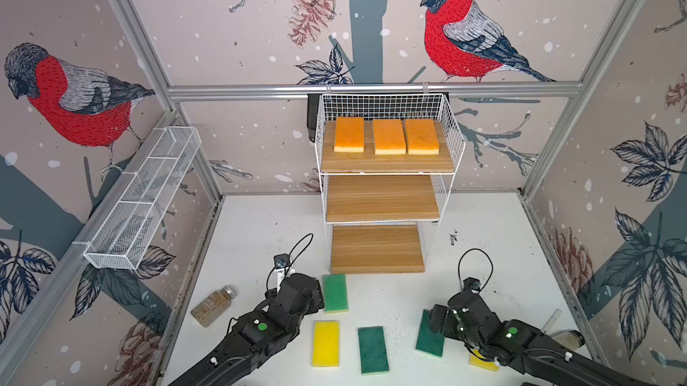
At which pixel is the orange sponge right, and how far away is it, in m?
(422, 138), 0.747 m
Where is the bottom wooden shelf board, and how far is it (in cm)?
(355, 249), 106.0 cm
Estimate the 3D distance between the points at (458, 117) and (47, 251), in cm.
107.2
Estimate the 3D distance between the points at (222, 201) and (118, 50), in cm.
57.2
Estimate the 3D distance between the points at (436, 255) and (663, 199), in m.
0.56
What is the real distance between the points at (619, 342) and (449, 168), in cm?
64.3
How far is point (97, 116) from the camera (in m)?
0.73
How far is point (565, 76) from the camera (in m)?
0.93
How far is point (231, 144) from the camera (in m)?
1.11
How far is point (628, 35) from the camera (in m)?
0.81
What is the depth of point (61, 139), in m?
0.64
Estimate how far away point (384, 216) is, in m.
0.84
